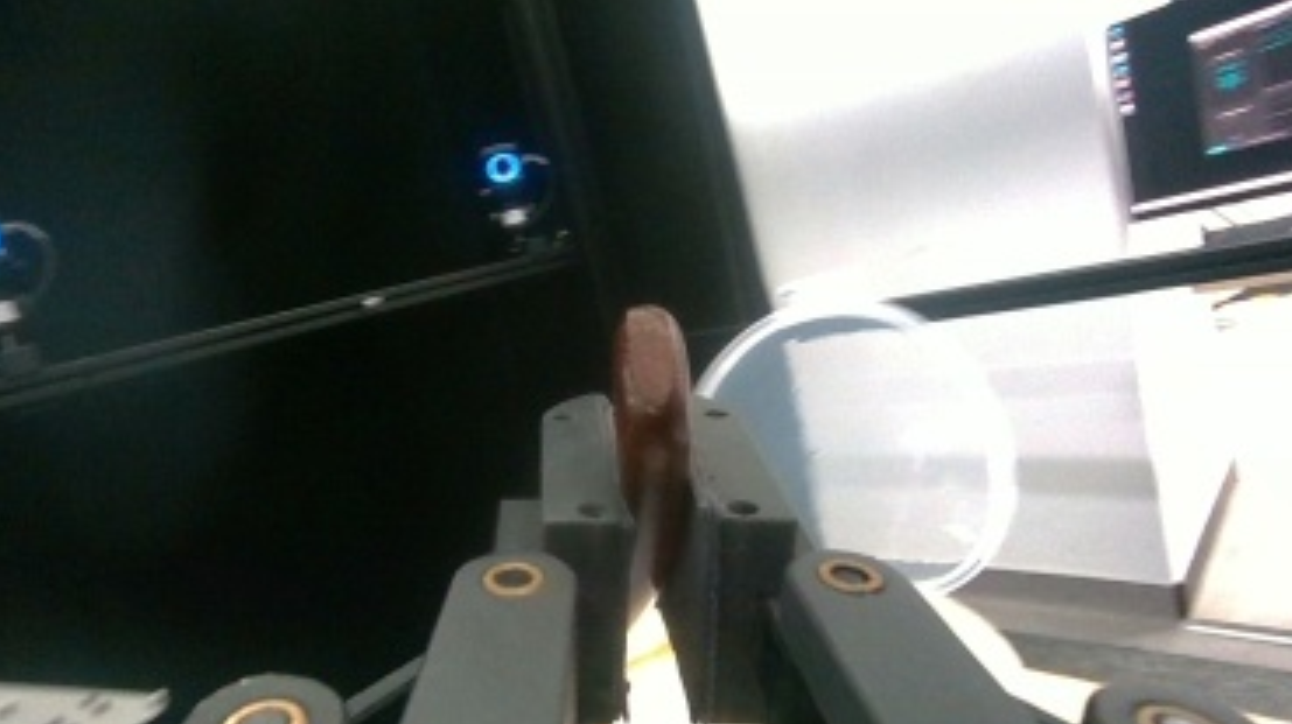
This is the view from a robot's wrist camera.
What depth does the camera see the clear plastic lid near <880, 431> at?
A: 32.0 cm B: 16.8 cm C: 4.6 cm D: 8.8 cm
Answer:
A: 32.0 cm
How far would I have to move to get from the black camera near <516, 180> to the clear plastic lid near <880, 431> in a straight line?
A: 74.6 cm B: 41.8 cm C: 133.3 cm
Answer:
C: 133.3 cm
